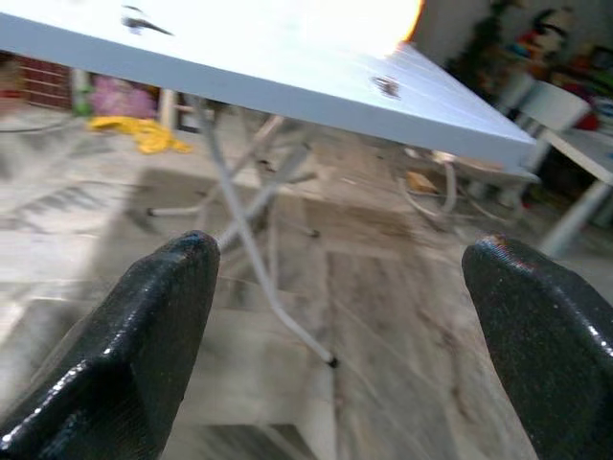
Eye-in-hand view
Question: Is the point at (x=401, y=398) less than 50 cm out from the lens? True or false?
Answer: false

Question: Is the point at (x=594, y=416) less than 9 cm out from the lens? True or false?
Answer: true

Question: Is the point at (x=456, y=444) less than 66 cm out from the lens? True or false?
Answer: false

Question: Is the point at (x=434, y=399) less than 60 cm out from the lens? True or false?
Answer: false

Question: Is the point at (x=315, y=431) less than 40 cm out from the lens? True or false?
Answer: false

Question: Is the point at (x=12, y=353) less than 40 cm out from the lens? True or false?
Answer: false

